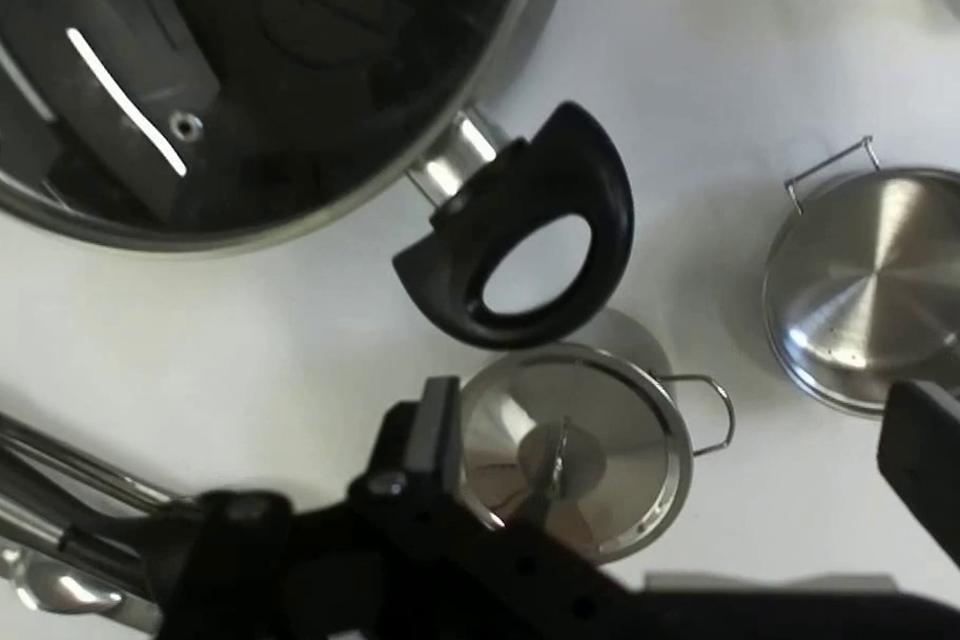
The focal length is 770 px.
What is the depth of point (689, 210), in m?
0.328
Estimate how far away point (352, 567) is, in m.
0.112
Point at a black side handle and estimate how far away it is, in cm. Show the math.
Position in the image: (552, 177)
Endpoints: (437, 327), (623, 169)
Size in pixels = √((623 − 437)² + (327 − 169)²) = 244 px
Real size ≈ 7.6 cm
Distance = focal length × real size / size in pixels = 770 × 7.6 / 244 = 24.0 cm
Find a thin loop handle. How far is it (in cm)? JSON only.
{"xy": [865, 142], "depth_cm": 30.7}
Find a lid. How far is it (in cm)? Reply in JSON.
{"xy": [576, 440], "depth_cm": 29.4}
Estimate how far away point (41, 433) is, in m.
0.427
